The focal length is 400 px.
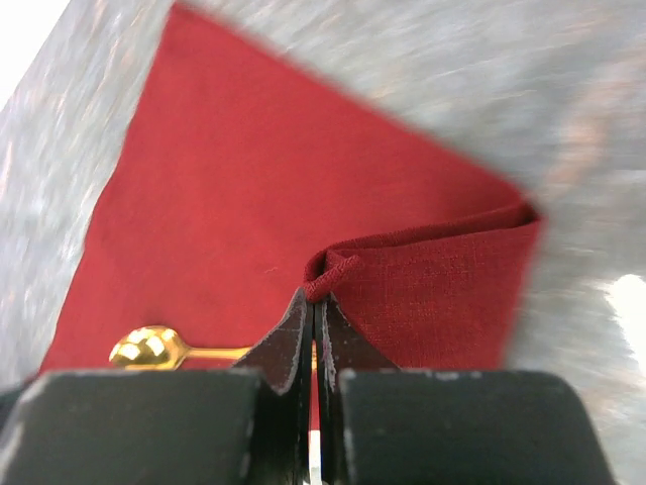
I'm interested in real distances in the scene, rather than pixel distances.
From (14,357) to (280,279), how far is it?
1.610 ft

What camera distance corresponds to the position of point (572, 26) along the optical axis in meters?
0.179

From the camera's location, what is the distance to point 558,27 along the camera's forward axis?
7.16 inches

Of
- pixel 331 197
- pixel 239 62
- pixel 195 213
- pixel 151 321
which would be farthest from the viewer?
pixel 151 321

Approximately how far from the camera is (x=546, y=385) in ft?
0.110

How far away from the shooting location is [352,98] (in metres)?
0.242

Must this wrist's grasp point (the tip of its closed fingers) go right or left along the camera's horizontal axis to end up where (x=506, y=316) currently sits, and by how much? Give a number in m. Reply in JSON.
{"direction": "right", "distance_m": 0.091}

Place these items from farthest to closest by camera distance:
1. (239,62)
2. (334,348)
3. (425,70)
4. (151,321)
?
(151,321) > (239,62) > (425,70) > (334,348)

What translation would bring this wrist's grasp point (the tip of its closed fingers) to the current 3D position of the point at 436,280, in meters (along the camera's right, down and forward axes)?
(0.053, -0.004, 0.025)

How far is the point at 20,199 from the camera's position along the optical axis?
1.726 ft

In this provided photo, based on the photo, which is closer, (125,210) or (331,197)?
(331,197)

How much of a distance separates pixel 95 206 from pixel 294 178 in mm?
254

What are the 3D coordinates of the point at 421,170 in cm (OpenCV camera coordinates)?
(5.5, -4.0, 21.7)

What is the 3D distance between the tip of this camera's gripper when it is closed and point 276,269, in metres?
0.127

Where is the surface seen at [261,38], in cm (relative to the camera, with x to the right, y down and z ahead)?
(-4.3, -14.8, 28.5)

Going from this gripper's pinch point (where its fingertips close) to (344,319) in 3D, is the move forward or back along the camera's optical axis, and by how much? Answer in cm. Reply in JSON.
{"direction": "back", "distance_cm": 3.8}

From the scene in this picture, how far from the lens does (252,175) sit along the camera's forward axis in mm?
286

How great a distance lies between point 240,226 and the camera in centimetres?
29.1

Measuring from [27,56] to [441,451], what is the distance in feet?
2.190

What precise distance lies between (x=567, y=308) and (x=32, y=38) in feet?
2.076

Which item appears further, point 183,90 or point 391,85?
point 183,90

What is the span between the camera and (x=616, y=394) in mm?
169

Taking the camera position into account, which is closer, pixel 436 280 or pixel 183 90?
pixel 436 280

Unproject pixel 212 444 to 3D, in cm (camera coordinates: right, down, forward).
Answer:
(-0.8, 1.6, 3.1)

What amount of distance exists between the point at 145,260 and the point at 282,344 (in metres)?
0.305

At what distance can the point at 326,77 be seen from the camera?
25.4cm

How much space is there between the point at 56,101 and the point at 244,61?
1.043 feet
